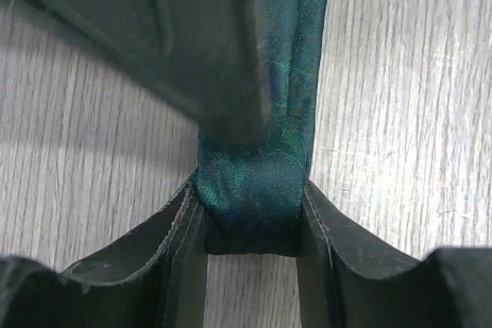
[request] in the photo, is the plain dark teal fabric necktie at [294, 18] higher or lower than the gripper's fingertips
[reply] Higher.
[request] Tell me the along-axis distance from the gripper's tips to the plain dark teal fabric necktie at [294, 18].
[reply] 4.1 cm.
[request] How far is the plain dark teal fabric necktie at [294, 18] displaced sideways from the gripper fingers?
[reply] Right: 1.5 cm.
